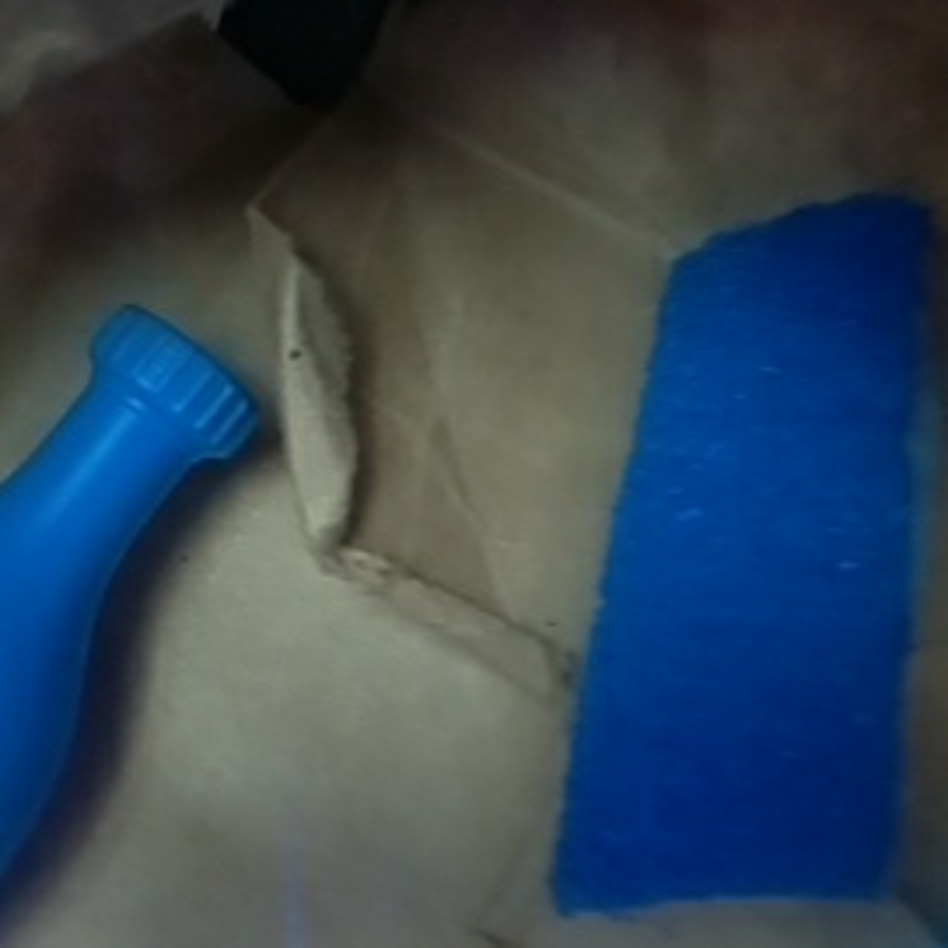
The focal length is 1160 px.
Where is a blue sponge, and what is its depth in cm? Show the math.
Position in the image: (736, 750)
Endpoints: (611, 546), (911, 569)
Span in pixels = sqrt((911 - 611)^2 + (569 - 546)^2) = 301 px
True span: about 2.6 cm
Distance = focal length * true span / span in pixels = 1160 * 2.6 / 301 = 10.0 cm
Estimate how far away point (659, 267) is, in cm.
12.8
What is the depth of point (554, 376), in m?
0.127
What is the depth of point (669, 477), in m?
0.107
